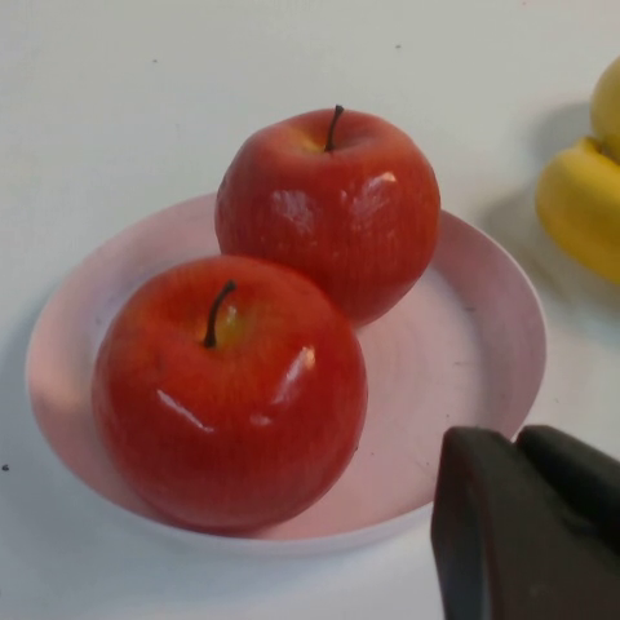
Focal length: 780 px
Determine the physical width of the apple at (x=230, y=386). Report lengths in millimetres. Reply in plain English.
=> The apple at (x=230, y=386) measures 81mm across.
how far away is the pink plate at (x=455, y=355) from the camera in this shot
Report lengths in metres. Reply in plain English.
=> Along the camera's viewing axis, the pink plate at (x=455, y=355) is 0.290m out.
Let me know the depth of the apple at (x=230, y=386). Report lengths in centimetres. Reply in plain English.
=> The distance between the lens and the apple at (x=230, y=386) is 20.7cm.
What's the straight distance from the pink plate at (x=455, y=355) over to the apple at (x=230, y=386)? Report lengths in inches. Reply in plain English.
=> A string stretched from the pink plate at (x=455, y=355) to the apple at (x=230, y=386) would measure 4.7in.
